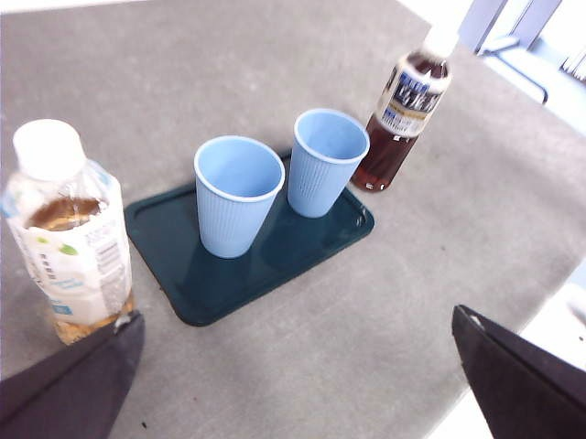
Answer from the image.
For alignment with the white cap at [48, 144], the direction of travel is left.
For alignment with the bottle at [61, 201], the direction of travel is left.
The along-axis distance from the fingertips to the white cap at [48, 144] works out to 117 millimeters.
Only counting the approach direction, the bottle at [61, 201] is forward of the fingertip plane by 128 millimeters.
